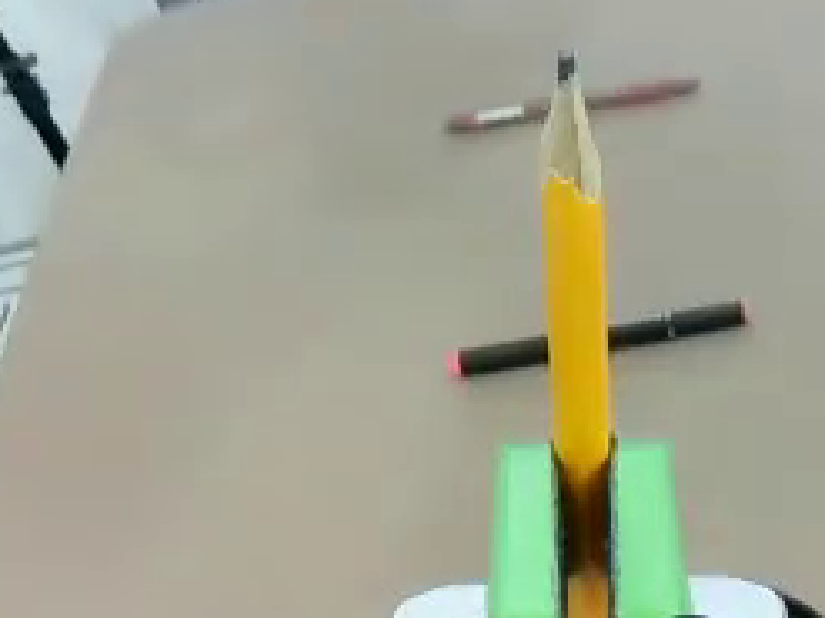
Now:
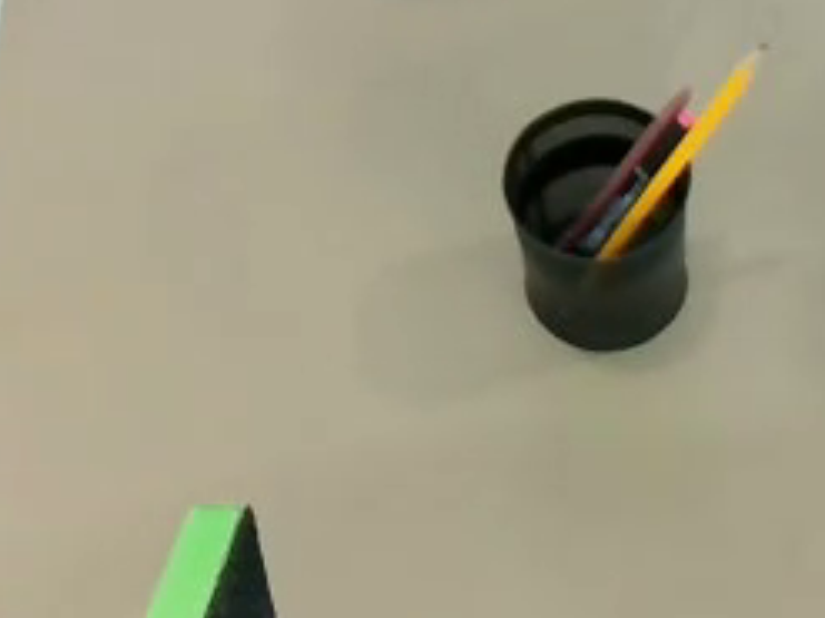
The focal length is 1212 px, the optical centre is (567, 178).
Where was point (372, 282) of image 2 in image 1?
out of view
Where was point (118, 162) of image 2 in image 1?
out of view
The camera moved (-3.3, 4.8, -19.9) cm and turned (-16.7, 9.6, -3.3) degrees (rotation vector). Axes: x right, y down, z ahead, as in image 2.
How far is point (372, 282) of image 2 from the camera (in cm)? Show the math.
Same point in image 1: out of view, so can't triangulate
Estimated depth ~ 61.9 cm
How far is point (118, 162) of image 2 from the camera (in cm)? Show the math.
Same point in image 1: out of view, so can't triangulate
Estimated depth ~ 66.9 cm
